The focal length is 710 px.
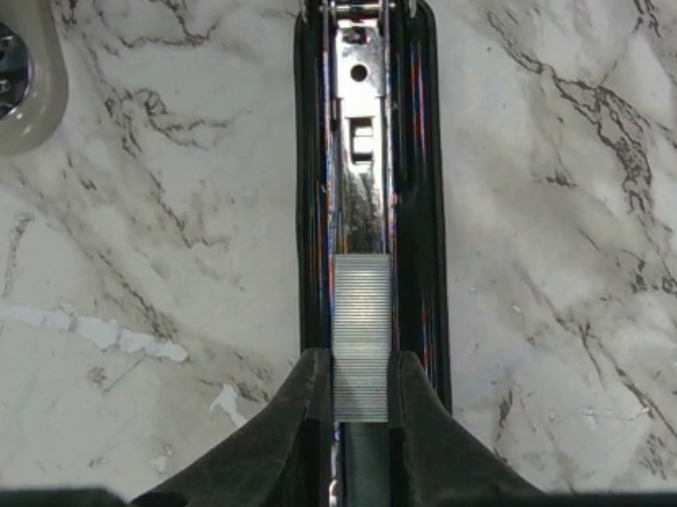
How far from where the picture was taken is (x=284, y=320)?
0.200m

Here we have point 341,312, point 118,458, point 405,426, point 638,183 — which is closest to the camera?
point 405,426

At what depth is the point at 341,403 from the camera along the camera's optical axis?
154 mm

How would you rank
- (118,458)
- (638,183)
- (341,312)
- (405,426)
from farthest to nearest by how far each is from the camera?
(118,458) → (638,183) → (341,312) → (405,426)

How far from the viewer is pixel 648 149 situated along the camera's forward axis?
18.3 cm

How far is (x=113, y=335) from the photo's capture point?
0.207 m

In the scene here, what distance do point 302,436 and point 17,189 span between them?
148mm

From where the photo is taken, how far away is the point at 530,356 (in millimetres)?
190

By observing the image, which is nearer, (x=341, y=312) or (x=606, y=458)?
(x=341, y=312)

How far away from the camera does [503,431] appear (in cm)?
19.2

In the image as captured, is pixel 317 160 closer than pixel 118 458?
Yes

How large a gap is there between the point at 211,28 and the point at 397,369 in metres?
0.118

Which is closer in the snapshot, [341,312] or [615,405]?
[341,312]

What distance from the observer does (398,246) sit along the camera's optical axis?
17.2 centimetres

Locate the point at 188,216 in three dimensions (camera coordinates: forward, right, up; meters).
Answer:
(0.202, -0.042, 0.010)

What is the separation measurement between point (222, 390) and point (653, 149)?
0.136 metres

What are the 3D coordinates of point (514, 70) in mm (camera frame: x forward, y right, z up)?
(187, 47, 49)

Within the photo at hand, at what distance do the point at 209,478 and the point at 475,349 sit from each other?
0.401 ft

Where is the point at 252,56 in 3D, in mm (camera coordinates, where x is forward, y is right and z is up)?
(197, -23, 54)

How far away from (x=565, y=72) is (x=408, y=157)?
5.1cm

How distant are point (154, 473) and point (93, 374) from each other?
34 mm

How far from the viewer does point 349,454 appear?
155 mm

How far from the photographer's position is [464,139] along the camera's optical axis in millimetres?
190
